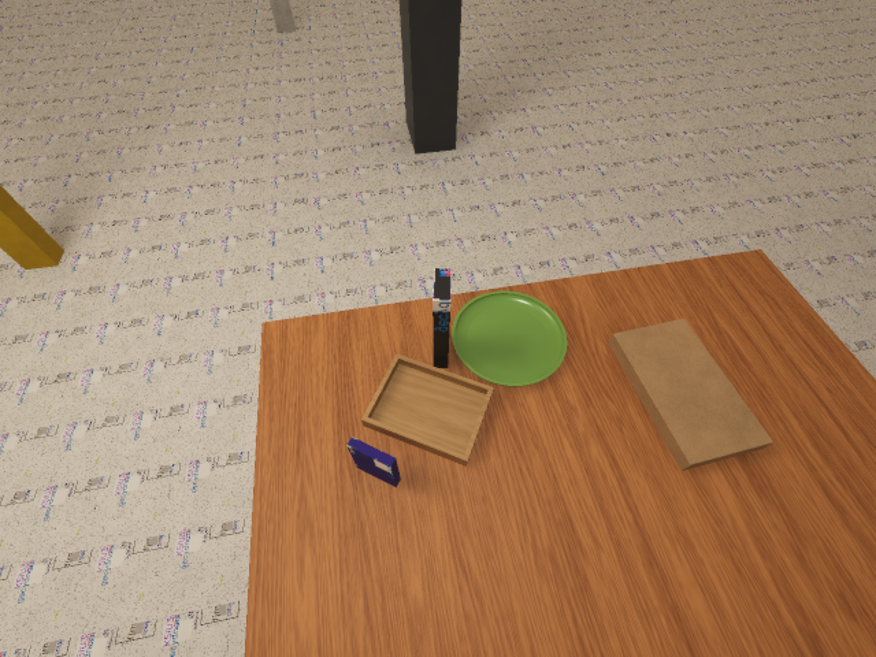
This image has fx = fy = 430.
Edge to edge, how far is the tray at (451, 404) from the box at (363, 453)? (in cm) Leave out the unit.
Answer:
3.9
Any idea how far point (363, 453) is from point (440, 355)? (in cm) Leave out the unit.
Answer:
17.1
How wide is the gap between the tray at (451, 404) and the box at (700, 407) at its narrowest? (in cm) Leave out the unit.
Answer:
18.6
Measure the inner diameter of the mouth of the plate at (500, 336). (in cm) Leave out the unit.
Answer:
15.3
